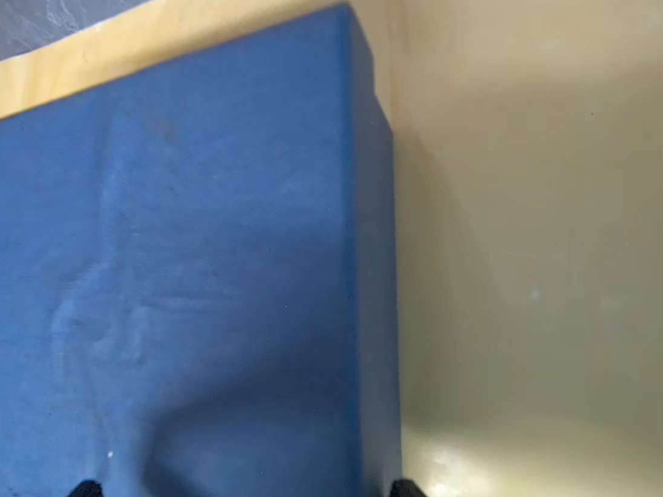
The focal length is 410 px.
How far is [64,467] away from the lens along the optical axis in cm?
10.0

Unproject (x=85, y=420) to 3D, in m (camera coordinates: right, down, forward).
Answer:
(-0.069, 0.045, 0.100)

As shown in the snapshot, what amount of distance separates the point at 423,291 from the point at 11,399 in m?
0.141

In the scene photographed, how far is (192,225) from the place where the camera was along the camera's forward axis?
9.6 cm

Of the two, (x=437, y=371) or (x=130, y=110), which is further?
(x=437, y=371)

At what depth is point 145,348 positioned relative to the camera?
9.7cm

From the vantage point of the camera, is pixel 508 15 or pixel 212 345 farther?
pixel 508 15

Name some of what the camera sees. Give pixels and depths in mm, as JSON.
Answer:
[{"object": "box", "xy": [178, 263], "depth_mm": 96}]

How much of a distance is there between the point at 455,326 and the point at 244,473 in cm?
8.9

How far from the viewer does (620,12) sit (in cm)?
14.3

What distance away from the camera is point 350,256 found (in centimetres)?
8.5

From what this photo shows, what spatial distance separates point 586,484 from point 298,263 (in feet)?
0.374

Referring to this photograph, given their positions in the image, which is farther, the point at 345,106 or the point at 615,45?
the point at 615,45

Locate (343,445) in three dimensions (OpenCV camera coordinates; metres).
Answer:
(0.002, 0.037, 0.082)

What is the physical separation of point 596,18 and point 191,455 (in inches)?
6.45

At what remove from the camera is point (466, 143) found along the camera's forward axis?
151mm

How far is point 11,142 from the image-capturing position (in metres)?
0.116

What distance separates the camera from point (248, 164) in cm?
9.3
